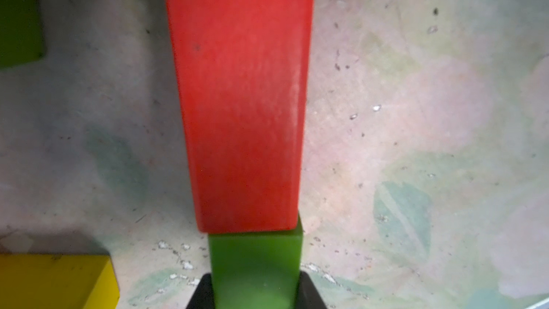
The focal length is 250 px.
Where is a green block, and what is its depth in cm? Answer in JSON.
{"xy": [253, 259], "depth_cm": 7.4}
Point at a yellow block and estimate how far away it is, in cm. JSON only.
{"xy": [9, 296], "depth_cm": 9.2}
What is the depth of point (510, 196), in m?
0.107
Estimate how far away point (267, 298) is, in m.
0.082
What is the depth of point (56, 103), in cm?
7.9
